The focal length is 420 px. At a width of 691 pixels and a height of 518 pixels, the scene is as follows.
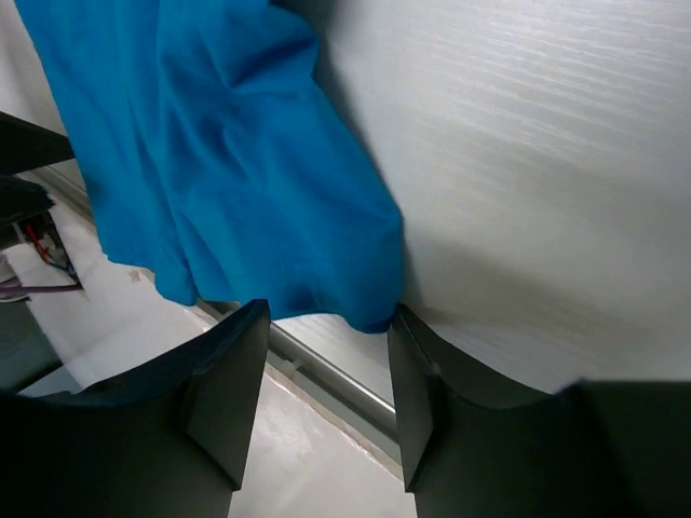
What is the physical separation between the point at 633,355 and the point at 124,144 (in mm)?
226

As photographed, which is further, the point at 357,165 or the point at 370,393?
the point at 370,393

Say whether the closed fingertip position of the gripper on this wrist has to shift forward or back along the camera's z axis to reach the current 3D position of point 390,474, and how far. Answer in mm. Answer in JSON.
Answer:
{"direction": "forward", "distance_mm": 51}

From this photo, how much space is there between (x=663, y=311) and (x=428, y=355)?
54mm

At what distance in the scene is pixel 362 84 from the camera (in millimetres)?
114

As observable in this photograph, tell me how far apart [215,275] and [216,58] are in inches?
3.86

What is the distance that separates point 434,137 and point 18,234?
460 millimetres

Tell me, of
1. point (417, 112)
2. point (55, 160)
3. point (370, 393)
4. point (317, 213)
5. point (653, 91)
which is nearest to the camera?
point (653, 91)

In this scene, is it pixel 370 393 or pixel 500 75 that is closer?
pixel 500 75

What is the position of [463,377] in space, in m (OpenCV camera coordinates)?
(0.023, 0.022, 0.082)

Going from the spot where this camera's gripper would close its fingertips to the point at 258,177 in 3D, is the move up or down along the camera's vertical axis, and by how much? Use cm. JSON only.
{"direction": "up", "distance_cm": 4.7}

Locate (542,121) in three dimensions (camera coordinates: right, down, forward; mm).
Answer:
(42, -31, 91)

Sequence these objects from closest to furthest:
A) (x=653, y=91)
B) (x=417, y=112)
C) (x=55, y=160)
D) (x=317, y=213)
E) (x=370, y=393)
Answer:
1. (x=653, y=91)
2. (x=417, y=112)
3. (x=317, y=213)
4. (x=370, y=393)
5. (x=55, y=160)

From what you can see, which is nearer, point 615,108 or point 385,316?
point 615,108

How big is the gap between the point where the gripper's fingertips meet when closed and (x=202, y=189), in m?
0.071

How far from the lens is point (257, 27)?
0.111 metres

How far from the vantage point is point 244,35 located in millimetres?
113

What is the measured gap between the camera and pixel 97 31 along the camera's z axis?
7.19 inches

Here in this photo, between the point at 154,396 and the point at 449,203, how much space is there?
8.5 centimetres

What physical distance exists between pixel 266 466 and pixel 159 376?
0.276 m

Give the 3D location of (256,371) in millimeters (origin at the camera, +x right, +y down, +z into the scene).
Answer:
(-27, 32, 129)

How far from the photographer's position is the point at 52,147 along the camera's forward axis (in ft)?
0.885

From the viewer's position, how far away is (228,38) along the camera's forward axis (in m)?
0.115

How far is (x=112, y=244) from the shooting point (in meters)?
0.271

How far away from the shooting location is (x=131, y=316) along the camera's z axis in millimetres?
359

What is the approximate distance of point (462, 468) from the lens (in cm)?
6.2

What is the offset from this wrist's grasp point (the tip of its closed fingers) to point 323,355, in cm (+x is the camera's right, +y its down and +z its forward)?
(-0.4, 2.5, 4.7)
